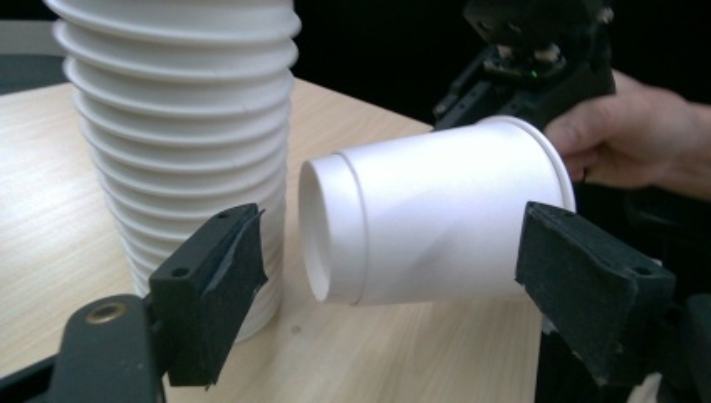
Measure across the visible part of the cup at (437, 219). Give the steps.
True size ~ 7.2 cm
Edges: (431, 133), (443, 299)
Size in the image = sqrt((443 - 431)**2 + (299 - 133)**2) = 166 px
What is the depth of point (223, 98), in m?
0.137
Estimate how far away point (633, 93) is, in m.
0.183
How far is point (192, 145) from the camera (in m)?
0.142
